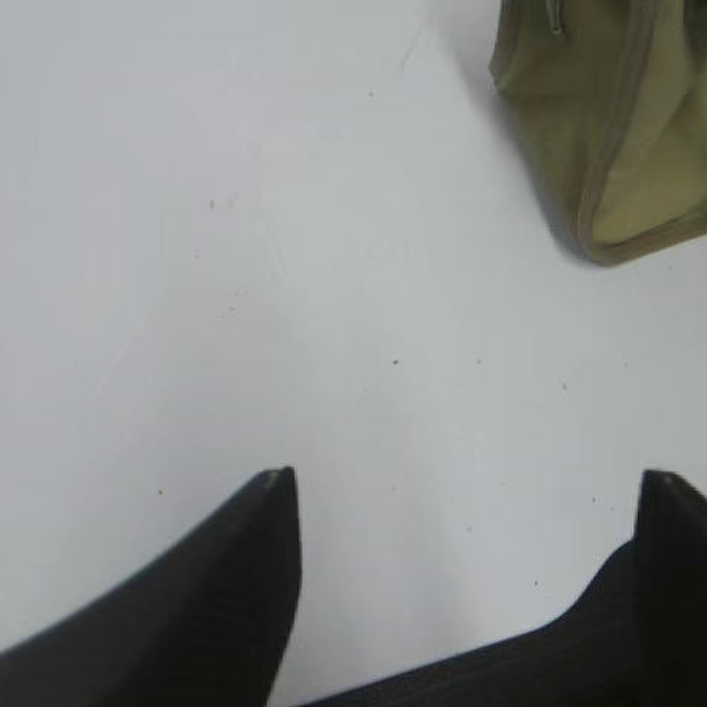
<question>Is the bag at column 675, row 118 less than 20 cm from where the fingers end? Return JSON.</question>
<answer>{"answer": false}</answer>
